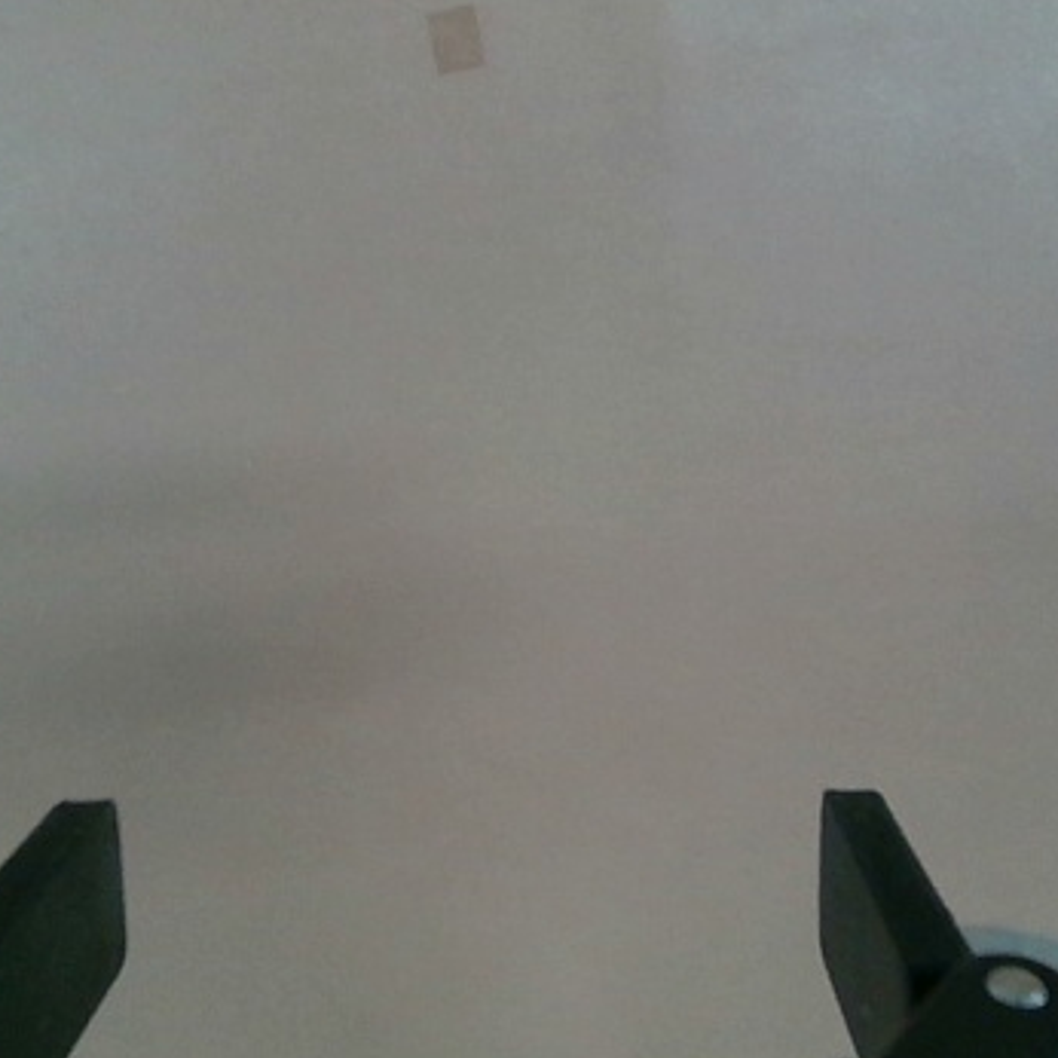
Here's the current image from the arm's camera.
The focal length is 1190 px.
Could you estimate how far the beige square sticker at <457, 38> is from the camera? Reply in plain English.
Approximately 566 millimetres.

